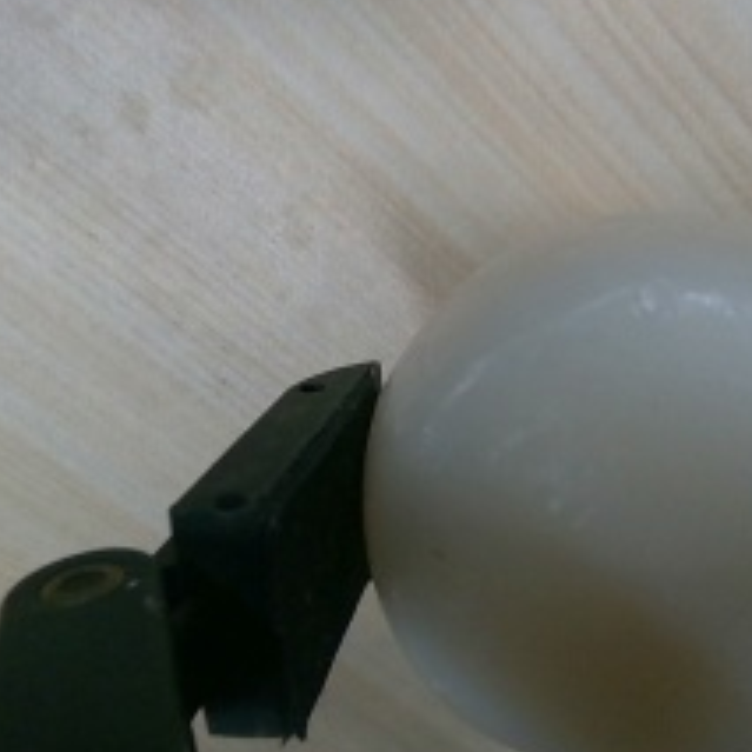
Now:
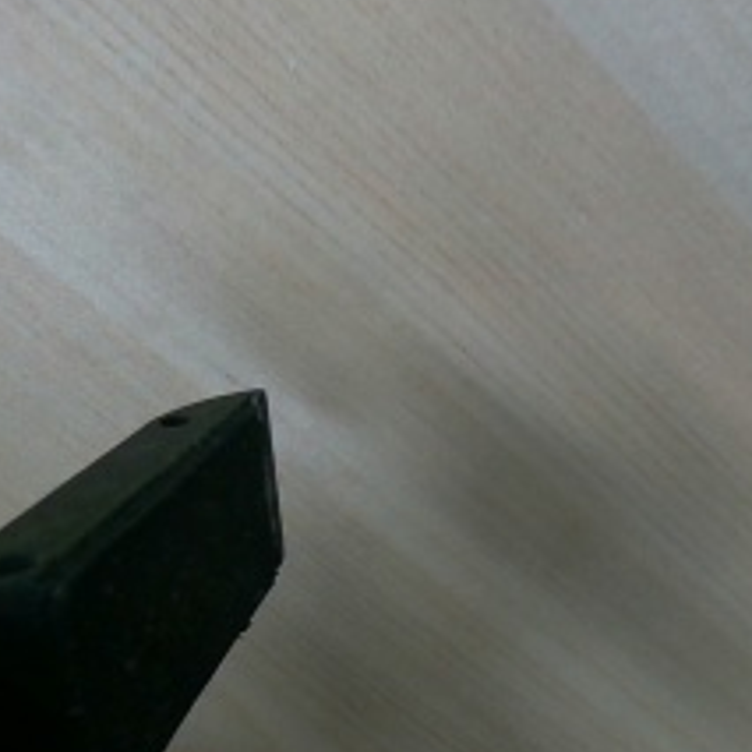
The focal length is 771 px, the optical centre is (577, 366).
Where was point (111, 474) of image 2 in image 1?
on the gripper
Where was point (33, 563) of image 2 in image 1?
on the gripper
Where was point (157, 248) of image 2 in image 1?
hidden
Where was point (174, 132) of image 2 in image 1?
hidden
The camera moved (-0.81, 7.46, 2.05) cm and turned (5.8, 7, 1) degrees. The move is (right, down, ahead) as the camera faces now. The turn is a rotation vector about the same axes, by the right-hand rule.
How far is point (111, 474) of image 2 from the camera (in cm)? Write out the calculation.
Same point in image 1: it moves with the camera, so can't triangulate
Depth by eye ≈ 6.9 cm
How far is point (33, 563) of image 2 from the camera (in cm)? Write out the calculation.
Same point in image 1: it moves with the camera, so can't triangulate
Depth by eye ≈ 5.7 cm
